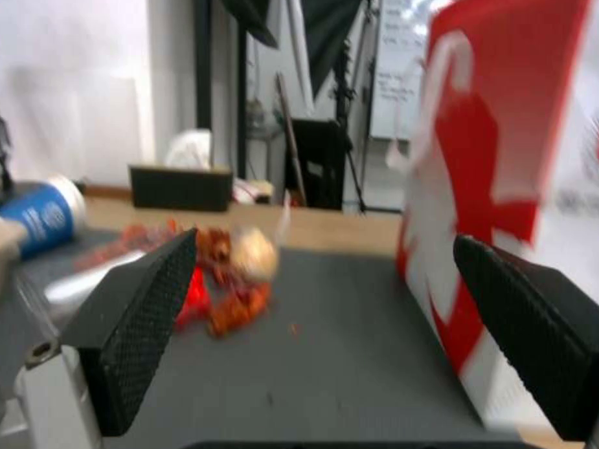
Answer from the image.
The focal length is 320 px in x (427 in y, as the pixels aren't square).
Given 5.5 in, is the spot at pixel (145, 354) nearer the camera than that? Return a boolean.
True
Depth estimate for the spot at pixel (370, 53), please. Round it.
It's 95 in away.
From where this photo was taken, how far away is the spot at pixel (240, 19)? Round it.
Roughly 45 in.
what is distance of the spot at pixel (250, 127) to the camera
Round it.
Depth: 73 in.
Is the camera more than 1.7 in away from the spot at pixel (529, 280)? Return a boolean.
True
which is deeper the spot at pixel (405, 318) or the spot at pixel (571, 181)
The spot at pixel (405, 318) sits farther back.
